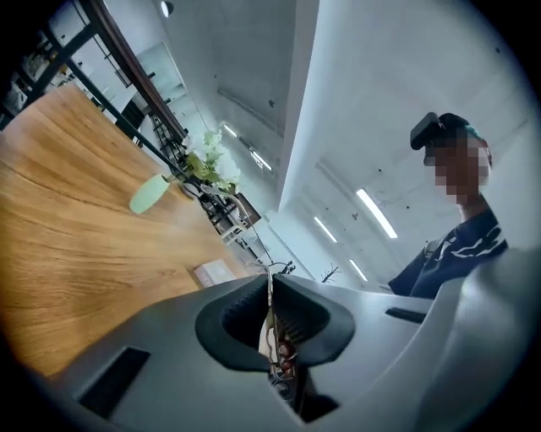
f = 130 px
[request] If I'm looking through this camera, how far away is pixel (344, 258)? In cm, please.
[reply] Around 529.5 cm
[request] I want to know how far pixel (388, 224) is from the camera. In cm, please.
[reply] Around 189.5 cm
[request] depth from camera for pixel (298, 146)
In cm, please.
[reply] Around 188.8 cm
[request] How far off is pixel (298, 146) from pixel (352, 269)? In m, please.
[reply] Around 6.081 m
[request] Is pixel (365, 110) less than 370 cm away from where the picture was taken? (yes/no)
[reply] Yes
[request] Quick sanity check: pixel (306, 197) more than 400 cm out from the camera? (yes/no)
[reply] Yes
